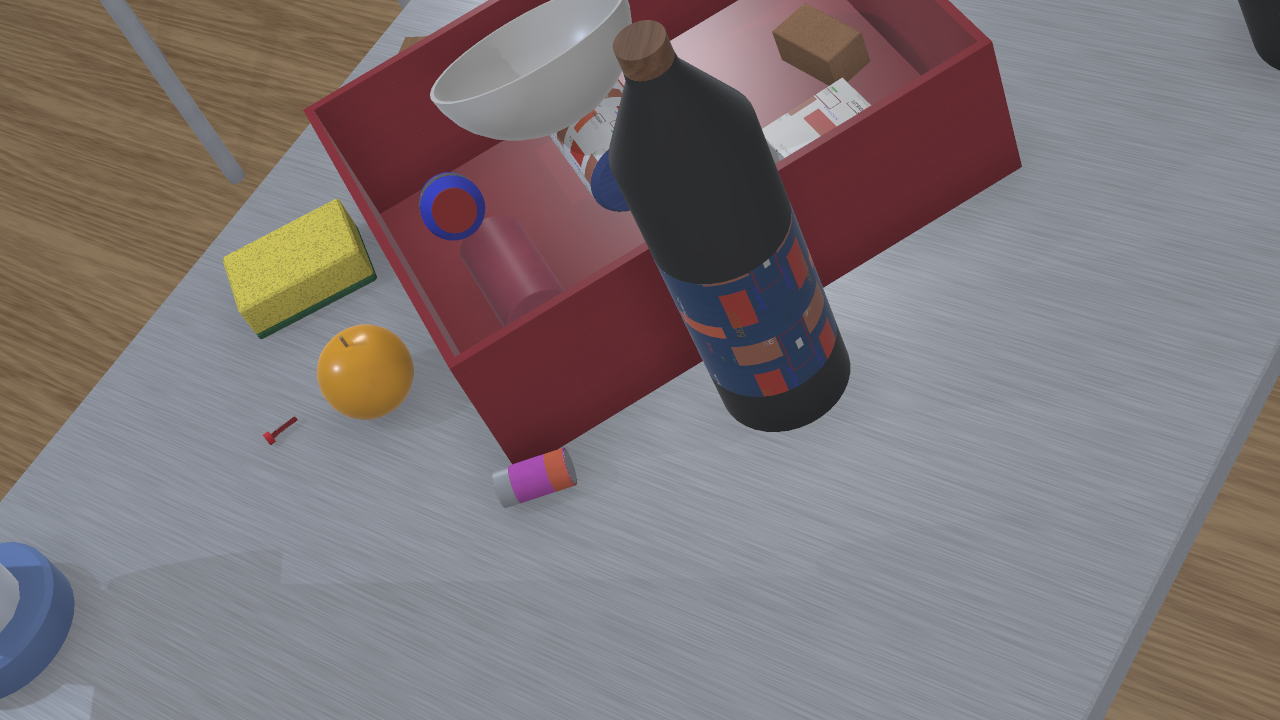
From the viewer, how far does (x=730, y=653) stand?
44.95 inches

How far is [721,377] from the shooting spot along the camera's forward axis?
1.20 meters

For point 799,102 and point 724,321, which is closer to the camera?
point 724,321

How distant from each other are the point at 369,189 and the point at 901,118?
0.44 meters

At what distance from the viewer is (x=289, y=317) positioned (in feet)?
4.68

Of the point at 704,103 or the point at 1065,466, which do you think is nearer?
the point at 704,103

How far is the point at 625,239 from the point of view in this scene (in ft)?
4.49

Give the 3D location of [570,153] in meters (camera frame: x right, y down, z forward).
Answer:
(-0.050, -0.148, 1.371)

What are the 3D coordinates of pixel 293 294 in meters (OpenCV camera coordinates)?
(-0.256, -0.048, 1.409)

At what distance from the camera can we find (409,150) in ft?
4.72

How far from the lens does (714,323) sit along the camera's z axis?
114.5 centimetres

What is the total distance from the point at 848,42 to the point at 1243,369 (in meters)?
0.39

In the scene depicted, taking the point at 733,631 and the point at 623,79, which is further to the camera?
the point at 623,79

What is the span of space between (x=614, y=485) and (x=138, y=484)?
37.2cm

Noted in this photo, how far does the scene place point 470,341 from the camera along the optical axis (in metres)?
1.36

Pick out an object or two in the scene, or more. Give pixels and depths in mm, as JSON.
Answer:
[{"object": "box", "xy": [821, 45], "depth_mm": 1380}, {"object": "cylinder", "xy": [508, 268], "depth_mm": 1318}]

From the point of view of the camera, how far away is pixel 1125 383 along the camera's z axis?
1168mm

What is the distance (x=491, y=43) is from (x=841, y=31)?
25.5 cm
